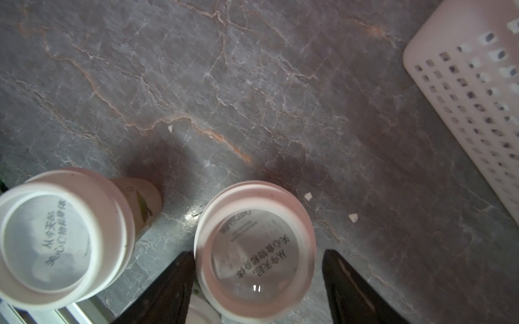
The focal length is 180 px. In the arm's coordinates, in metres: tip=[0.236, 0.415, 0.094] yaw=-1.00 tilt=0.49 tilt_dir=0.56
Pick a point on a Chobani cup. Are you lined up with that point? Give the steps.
Chobani cup: pixel (69, 217)
Spot straight below the gripper: (257, 259)
Offset right in the image ~ -0.109 m
Offset up in the image ~ 0.018 m
Image right, in the arm's axes = (cos(yaw), sin(yaw)) = (cos(-1.00), sin(-1.00)) = (0.540, -0.841)
Image up, in the arm's axes = (-sin(yaw), cos(yaw)) = (0.841, 0.540)
Move = offset right * image right + offset up * image up = -0.109 * (0.540, -0.841) + 0.018 * (0.841, 0.540) = (-0.044, 0.101) m
Target = tip + move = (0.236, 0.415) + (-0.044, 0.101) = (0.192, 0.516) m
Length of the move = sqrt((-0.044)**2 + 0.101**2) = 0.110 m
Lined up (within 0.02 m)? 0.110 >= 0.02, so no
